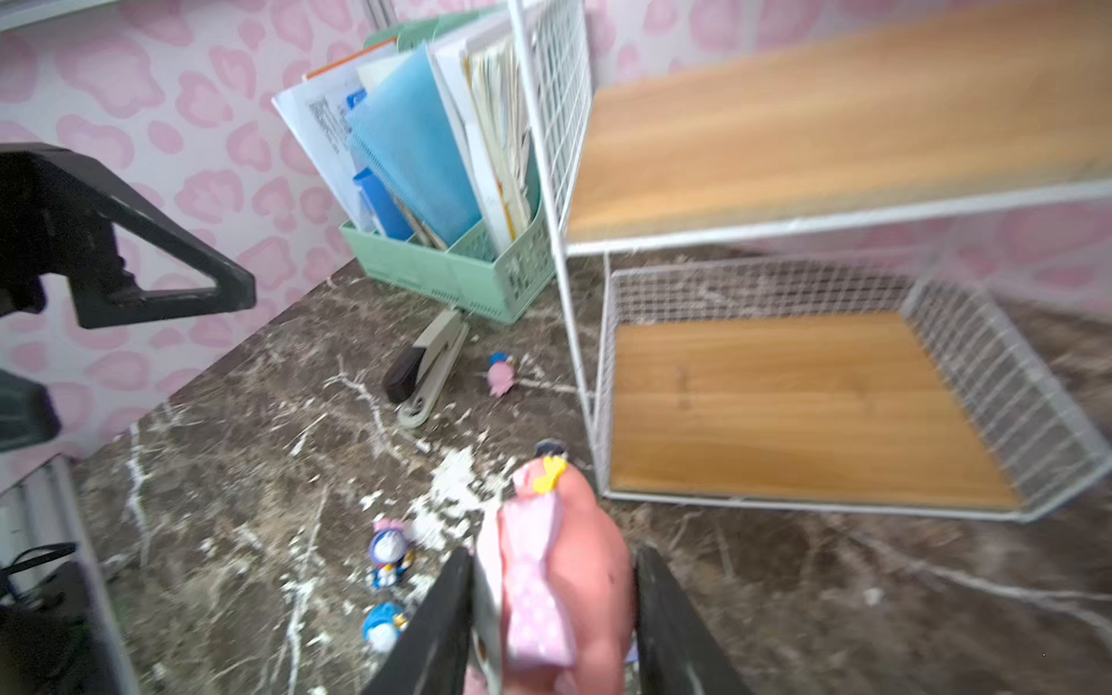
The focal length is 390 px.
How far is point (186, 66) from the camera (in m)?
0.520
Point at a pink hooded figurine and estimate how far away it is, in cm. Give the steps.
Location: (500, 375)
Endpoints: (499, 352), (501, 395)
Size in pixels = sqrt((501 - 499)^2 + (395 - 352)^2) = 43 px
Actual size ≈ 4.8 cm
Distance from the camera = focal length * actual size / size in pixels = 390 * 4.8 / 43 = 43.5 cm
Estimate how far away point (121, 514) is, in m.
0.445
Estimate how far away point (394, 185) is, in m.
0.468
